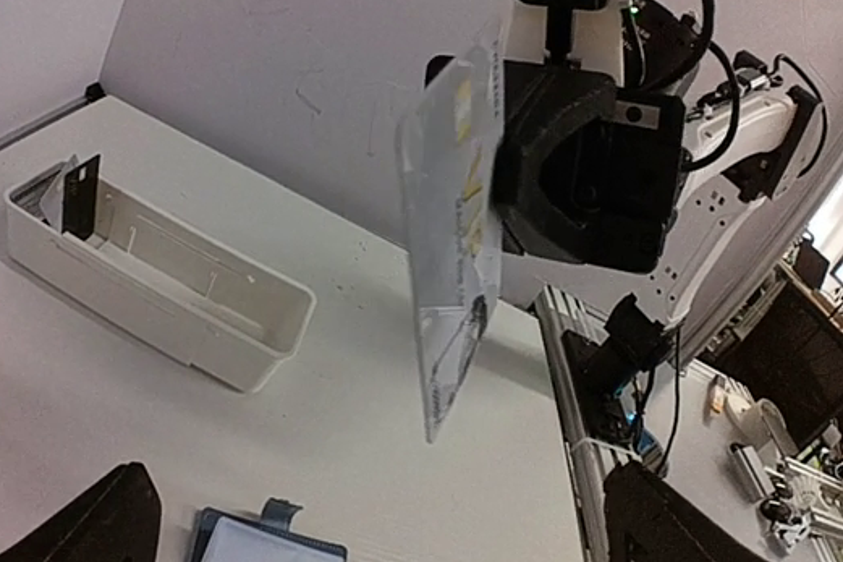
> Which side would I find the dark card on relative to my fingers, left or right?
Left, judging by the image.
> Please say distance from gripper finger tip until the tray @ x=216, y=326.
Roughly 32.2 centimetres.
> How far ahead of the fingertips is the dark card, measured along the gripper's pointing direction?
The dark card is 34.3 centimetres ahead.
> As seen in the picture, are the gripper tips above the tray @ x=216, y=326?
No.
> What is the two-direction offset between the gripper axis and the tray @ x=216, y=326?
You'd move 12.0 centimetres to the left and 15.1 centimetres down.
